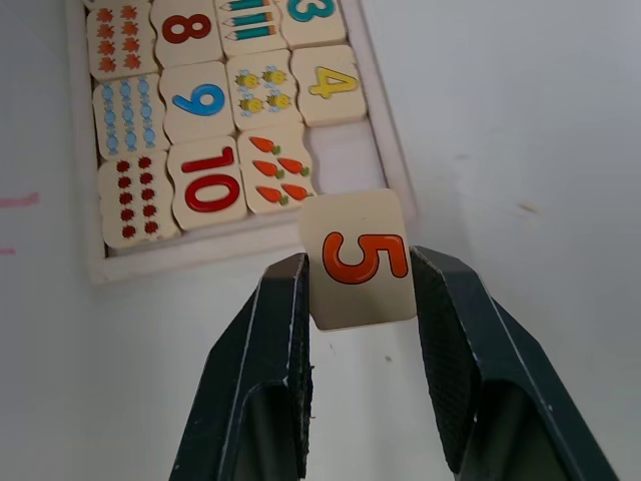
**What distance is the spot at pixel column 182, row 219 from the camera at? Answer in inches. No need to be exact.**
6in.

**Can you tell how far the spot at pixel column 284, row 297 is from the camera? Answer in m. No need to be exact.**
0.08m.

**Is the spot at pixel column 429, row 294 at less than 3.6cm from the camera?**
No.

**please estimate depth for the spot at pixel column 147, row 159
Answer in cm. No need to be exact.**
15cm.

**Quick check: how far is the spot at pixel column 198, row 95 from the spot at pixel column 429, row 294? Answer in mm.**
128mm.

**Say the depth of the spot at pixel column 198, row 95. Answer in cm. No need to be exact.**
16cm.

